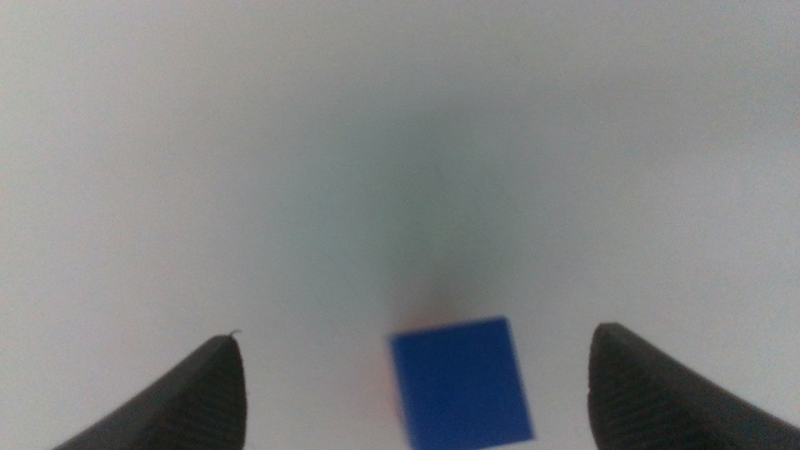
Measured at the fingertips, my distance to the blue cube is 133 millimetres.
